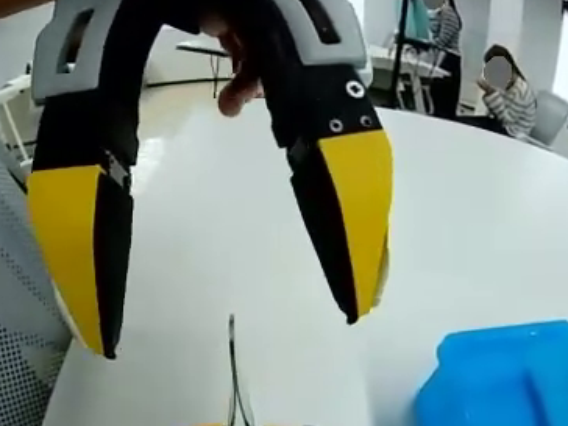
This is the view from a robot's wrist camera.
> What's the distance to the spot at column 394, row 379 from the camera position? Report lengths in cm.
It's about 17.0 cm away.
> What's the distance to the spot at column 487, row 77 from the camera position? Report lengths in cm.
It's about 171.3 cm away.
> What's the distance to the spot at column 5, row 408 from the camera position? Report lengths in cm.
It's about 12.4 cm away.
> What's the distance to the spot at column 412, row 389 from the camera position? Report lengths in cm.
It's about 16.5 cm away.
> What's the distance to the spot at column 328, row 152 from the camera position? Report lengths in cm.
It's about 8.1 cm away.
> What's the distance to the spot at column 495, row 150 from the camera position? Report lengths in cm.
It's about 57.0 cm away.
